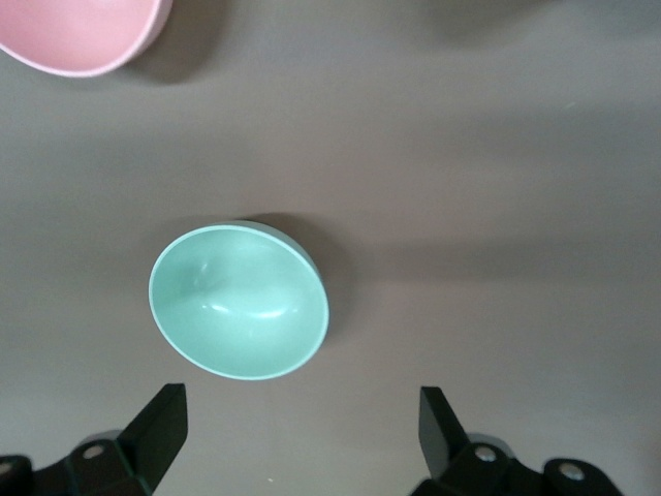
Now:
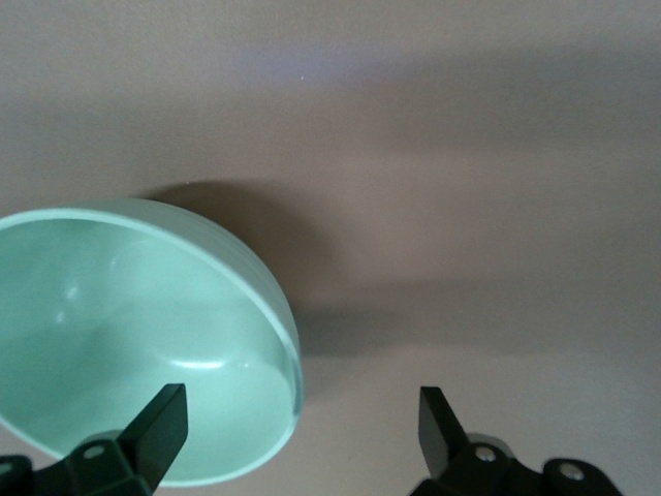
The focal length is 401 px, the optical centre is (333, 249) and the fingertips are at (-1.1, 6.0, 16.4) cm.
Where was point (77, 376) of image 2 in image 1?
[201, 316]
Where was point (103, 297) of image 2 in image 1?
[220, 267]
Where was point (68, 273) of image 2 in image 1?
[204, 256]
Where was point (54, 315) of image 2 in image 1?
[192, 281]
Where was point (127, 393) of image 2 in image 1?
[225, 329]
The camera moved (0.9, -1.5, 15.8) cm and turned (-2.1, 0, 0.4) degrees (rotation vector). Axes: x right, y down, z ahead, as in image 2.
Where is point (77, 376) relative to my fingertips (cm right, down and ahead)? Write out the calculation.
Same point in image 1: (201, 316)
Lens distortion: small
With the camera's turn undone = (201, 316) rotated by (2.1, 0, -0.4) degrees = (202, 302)
Parallax in x = 202 - 77 = 125 px
Pixels from centre = 202 - 333 = -131 px
Depth = (focal length × move right - pixels from centre × move ahead) / parallax = (401 × 0.9 - (-131) × 15.8) / 125 = (360.9 - (-2069.8)) / 125 = 2430.7 / 125 = 19.4 cm
Right of the camera = (x - centre x) × depth / focal length = (77 - 333) × 19.4 / 401 = -12.4 cm
Down from the camera = (y - centre y) × depth / focal length = (376 - 249) × 19.4 / 401 = 6.1 cm
Offset = (right, down, depth) - fingertips = (-12.4, 6.1, 19.4) - (-1.1, 6.0, 16.4) = (-11.3, 0.1, 3.0) cm
Between the fingers? no
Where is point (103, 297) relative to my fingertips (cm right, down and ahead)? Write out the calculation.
Same point in image 1: (220, 267)
Lens distortion: small
With the camera's turn undone = (220, 267) rotated by (2.1, 0, -0.4) degrees = (220, 253)
Parallax in x = 220 - 103 = 117 px
Pixels from centre = 220 - 333 = -113 px
Depth = (focal length × move right - pixels from centre × move ahead) / parallax = (401 × 0.9 - (-113) × 15.8) / 117 = (360.9 - (-1785.4)) / 117 = 2146.3 / 117 = 18.3 cm
Right of the camera = (x - centre x) × depth / focal length = (103 - 333) × 18.3 / 401 = -10.5 cm
Down from the camera = (y - centre y) × depth / focal length = (297 - 249) × 18.3 / 401 = 2.2 cm
Offset = (right, down, depth) - fingertips = (-10.5, 2.2, 18.3) - (-1.1, 6.0, 16.4) = (-9.4, -3.8, 1.9) cm
Between the fingers? no
